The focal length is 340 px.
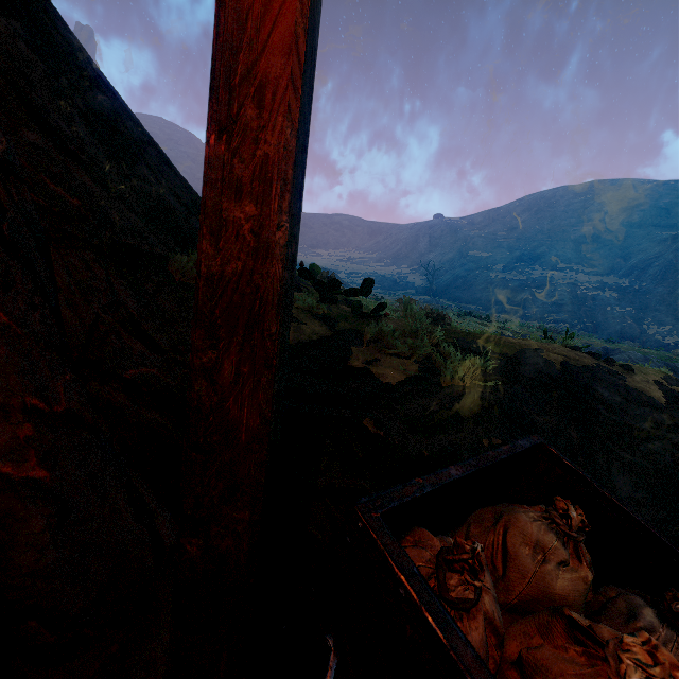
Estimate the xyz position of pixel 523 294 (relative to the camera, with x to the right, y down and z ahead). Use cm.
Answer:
(2482, -608, 4578)

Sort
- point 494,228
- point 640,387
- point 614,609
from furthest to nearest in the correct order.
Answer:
point 494,228 > point 640,387 > point 614,609

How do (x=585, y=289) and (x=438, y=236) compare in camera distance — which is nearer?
(x=585, y=289)

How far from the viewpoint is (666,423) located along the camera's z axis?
10.9ft

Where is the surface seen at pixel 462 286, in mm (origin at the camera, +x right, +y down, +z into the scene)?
(19615, -8406, 54344)

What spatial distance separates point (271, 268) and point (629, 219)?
272 feet

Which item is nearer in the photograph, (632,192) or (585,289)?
(585,289)

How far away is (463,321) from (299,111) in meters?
17.1

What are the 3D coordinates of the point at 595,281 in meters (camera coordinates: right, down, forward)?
(36.06, -8.14, 47.78)

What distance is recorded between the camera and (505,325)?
65.2ft

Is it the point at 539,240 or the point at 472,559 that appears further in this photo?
the point at 539,240

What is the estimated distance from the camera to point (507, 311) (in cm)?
4412

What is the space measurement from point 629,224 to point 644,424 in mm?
78061

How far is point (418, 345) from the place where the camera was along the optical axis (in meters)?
3.43

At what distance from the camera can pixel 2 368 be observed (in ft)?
4.16

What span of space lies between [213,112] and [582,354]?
520 cm

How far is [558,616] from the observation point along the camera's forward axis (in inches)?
38.5

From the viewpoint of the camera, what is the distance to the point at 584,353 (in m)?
4.64

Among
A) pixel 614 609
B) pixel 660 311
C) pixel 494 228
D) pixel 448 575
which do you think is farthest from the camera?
pixel 494 228

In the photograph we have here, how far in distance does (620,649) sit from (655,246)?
7012cm

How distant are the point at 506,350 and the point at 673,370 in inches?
855

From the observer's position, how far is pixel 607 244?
195ft

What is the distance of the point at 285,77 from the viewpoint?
0.88m
